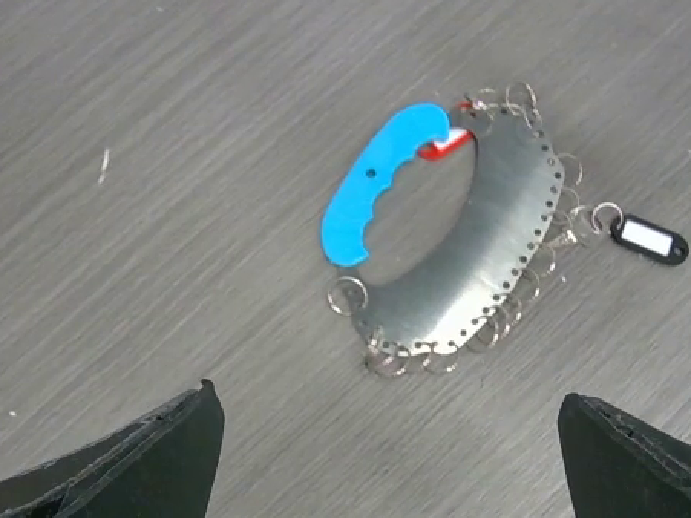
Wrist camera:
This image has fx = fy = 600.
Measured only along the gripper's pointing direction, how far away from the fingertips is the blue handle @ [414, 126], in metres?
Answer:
0.25 m along the approach axis.
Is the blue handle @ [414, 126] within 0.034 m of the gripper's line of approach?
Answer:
Nope
